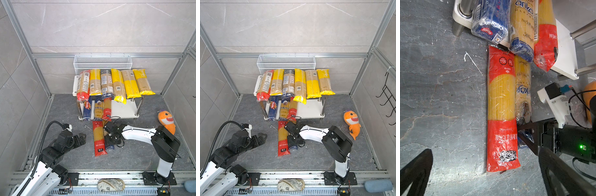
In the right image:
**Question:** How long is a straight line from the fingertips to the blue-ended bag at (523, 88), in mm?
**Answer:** About 249 mm straight-line.

